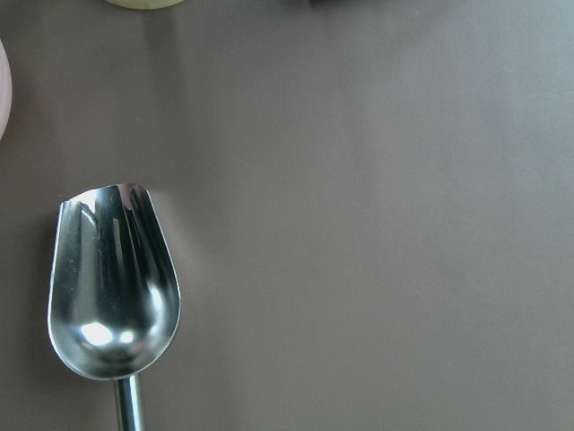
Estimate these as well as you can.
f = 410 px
How far away does point column 361, row 165 sit from the point where this was shot, in centimetres? Digits only.
Answer:
36
Tell me if point column 108, row 164 is nearer to the camera than 46 cm. Yes or no?
Answer:
yes
What's the camera's distance to point column 502, row 328, in centimetres? Digits only.
Answer:
36
What distance is point column 500, row 175 from the camera at, in centimetres? Digits only.
Answer:
36
